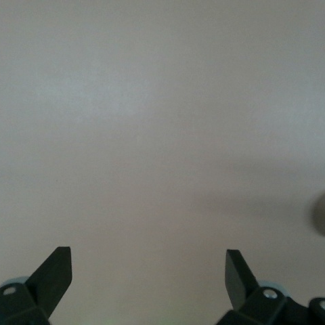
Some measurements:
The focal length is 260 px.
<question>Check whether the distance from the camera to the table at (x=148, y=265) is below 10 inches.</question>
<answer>No.</answer>
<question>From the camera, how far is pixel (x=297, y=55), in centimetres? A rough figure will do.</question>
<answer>It's roughly 57 centimetres from the lens.</answer>
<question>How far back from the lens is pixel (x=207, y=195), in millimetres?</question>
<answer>That's 622 millimetres.</answer>
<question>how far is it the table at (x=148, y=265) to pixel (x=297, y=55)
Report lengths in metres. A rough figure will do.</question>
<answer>They're about 0.60 metres apart.</answer>
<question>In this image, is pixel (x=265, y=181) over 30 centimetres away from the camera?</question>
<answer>Yes.</answer>
